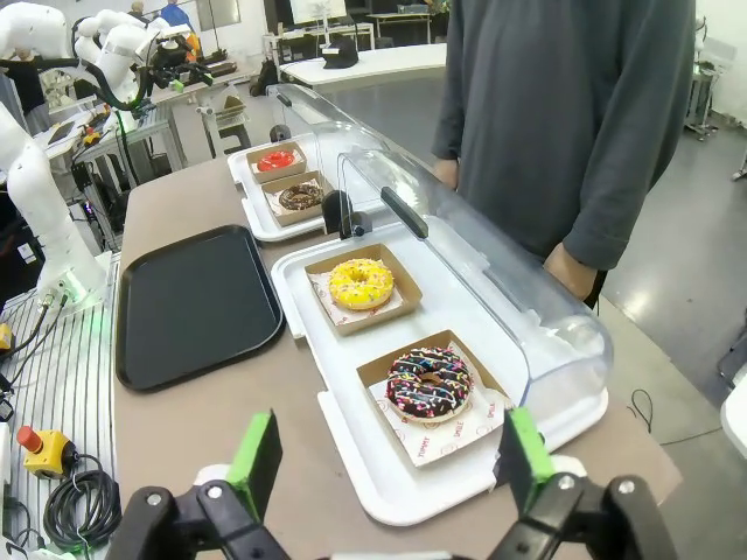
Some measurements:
Quick check: the yellow donut located at 362,285 wider than 17 centimeters?
Answer:
no
For a two-finger grasp, how wide is the sprinkled chocolate donut located at 428,385?
Answer:
9.1 centimeters
